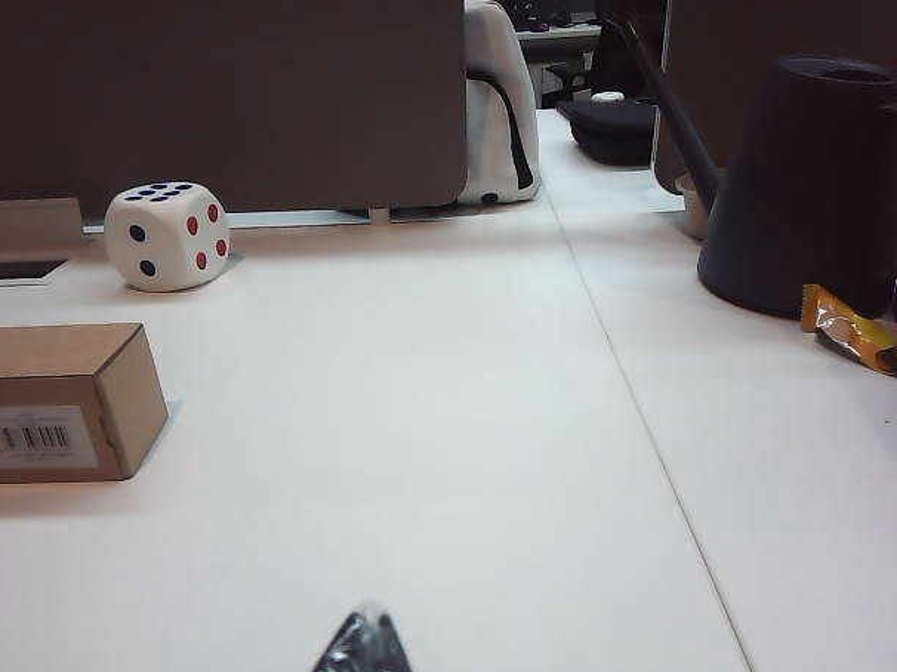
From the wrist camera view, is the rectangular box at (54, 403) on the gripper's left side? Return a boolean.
true
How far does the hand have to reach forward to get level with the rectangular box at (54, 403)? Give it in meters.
Something like 0.222 m.
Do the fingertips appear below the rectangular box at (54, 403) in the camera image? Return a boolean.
True.
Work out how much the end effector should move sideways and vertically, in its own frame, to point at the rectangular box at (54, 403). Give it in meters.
It's 0.194 m left and 0.126 m down in the gripper's frame.
